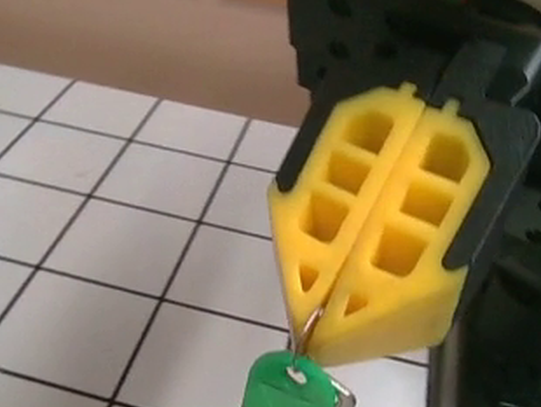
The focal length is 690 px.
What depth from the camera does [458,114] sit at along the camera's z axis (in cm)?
16.5

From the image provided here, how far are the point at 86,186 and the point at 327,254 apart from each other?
0.48 m

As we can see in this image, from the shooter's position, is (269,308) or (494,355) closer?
(494,355)

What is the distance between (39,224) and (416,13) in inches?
17.59

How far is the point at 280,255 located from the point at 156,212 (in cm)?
44.0

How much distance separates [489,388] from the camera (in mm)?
468

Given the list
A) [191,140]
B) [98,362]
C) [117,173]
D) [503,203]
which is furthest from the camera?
[191,140]

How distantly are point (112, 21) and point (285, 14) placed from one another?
198 millimetres

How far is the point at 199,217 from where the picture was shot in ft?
1.95

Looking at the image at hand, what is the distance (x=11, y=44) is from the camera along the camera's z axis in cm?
82.4

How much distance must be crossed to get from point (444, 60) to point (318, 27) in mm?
40

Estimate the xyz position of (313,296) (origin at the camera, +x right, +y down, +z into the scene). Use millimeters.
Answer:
(10, 21, 158)

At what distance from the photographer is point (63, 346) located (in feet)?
1.50

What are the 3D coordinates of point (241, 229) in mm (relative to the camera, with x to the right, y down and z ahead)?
(-25, 23, 587)

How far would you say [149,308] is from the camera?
498 millimetres

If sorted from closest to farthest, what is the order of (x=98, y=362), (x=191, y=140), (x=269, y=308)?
1. (x=98, y=362)
2. (x=269, y=308)
3. (x=191, y=140)

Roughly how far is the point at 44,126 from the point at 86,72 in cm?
16.3

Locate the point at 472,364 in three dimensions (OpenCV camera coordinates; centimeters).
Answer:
(14.1, 11.3, 48.4)

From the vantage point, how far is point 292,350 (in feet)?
0.53

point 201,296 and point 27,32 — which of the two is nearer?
point 201,296

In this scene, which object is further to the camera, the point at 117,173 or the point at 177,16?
the point at 177,16

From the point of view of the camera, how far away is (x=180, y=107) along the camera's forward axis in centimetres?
74.5

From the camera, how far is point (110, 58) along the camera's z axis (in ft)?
2.65
